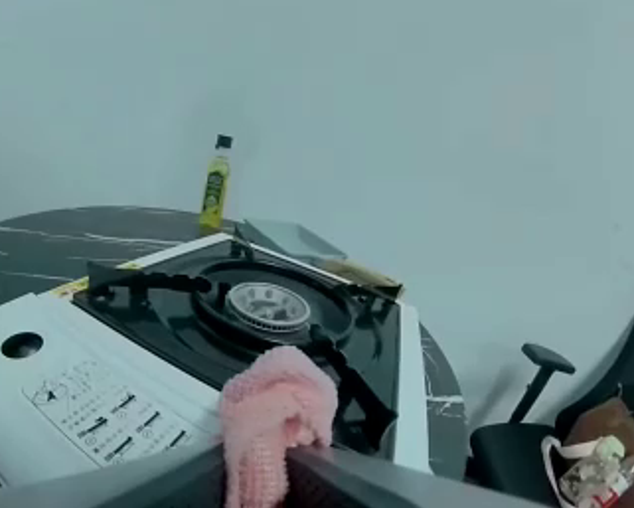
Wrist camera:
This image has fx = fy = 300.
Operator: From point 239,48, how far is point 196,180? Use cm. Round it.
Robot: Just about 47 cm.
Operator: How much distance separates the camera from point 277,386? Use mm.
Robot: Maybe 94 mm.
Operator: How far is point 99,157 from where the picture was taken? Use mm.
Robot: It's 791 mm away.
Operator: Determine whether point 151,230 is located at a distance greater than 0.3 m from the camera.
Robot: yes
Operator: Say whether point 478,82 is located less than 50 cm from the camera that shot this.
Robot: no
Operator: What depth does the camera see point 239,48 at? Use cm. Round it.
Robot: Roughly 88 cm from the viewpoint.
